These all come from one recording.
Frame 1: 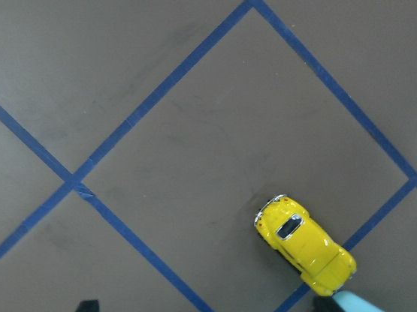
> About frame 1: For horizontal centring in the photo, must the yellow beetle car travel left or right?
left
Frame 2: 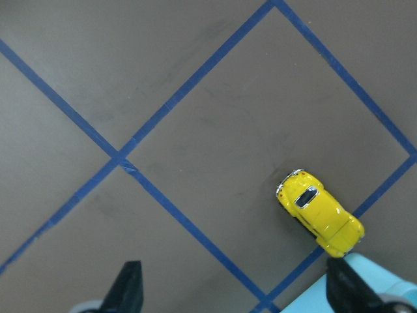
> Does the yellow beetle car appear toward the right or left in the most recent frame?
right
